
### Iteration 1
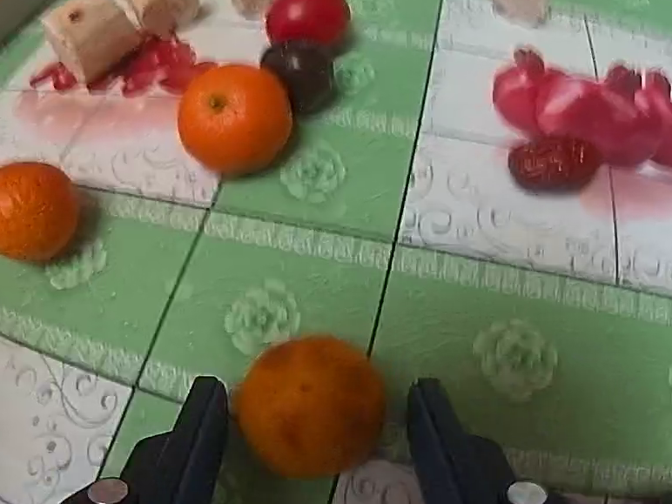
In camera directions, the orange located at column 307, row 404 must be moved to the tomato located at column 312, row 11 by 1 mm to the right, 115 mm up and 75 mm forward.

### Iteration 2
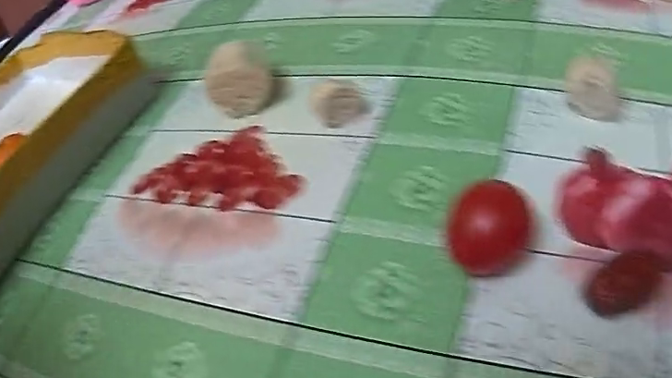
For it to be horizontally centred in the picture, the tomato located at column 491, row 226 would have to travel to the left.
